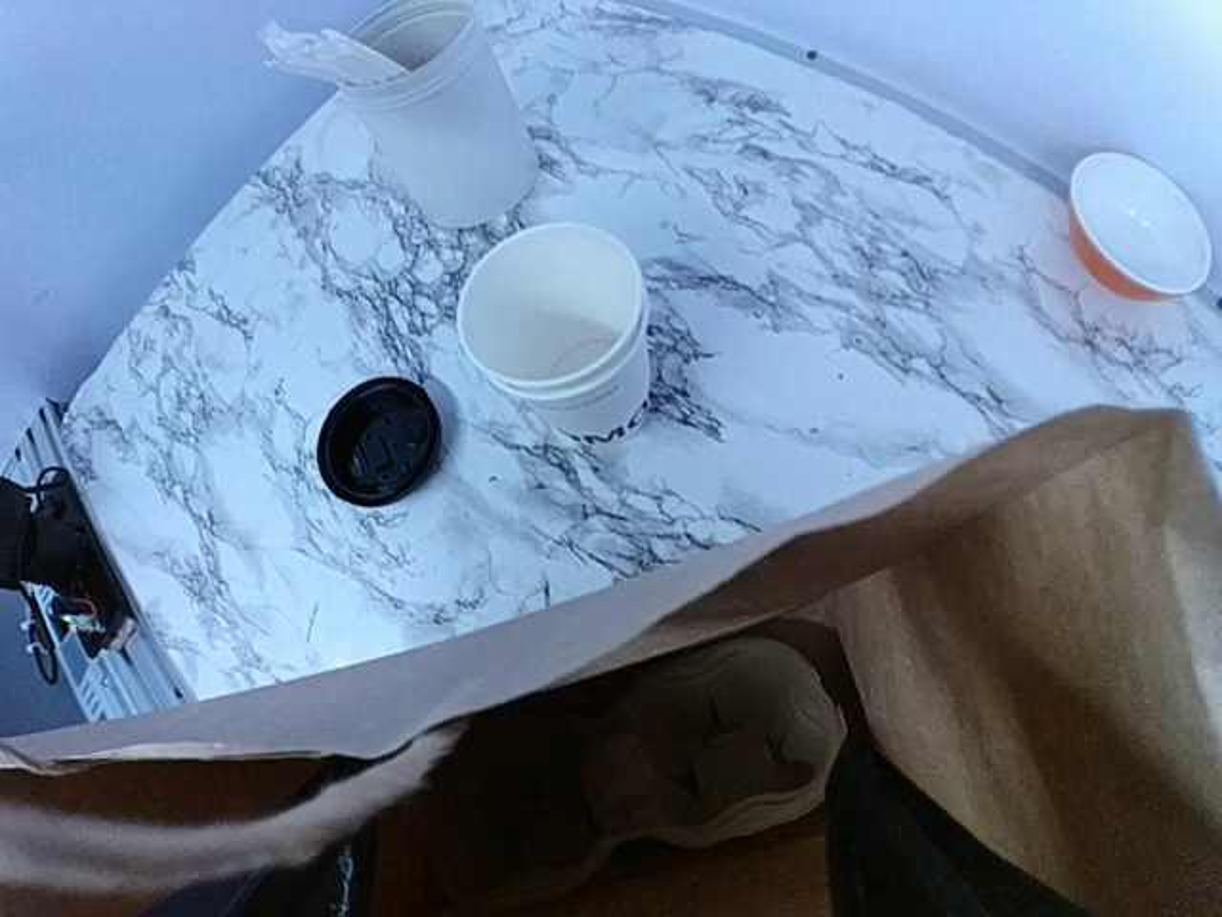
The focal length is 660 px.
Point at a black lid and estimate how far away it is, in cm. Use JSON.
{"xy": [379, 440], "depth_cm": 43.2}
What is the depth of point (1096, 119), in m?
0.34
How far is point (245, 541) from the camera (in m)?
0.44
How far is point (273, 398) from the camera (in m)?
0.48
